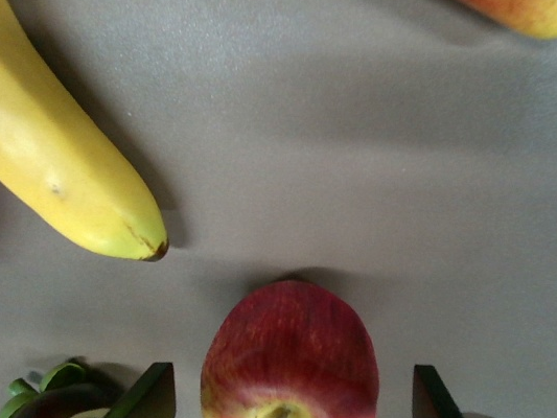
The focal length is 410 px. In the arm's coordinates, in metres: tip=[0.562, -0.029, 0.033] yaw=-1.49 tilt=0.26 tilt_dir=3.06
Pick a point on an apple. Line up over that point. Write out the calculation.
Apple: at (289, 379)
Going straight down, the gripper lands at: (293, 386)
Offset right in the picture: about 0.002 m
Offset up in the picture: about 0.024 m
Picture right, in the arm's axes = (cos(yaw), sin(yaw)) = (cos(-1.49), sin(-1.49)) = (0.081, -0.997)
Picture up, in the arm's axes = (-sin(yaw), cos(yaw)) = (0.997, 0.081)
Move = offset right * picture right + offset up * picture up = 0.002 * (0.081, -0.997) + 0.024 * (0.997, 0.081) = (0.024, 0.000) m
New position = tip + move = (0.562, -0.029) + (0.024, 0.000) = (0.586, -0.029) m
Length of the move = sqrt(0.024^2 + 0.000^2) = 0.024 m
Lined up to begin with (within 0.02 m)? 0.024 >= 0.02, so no
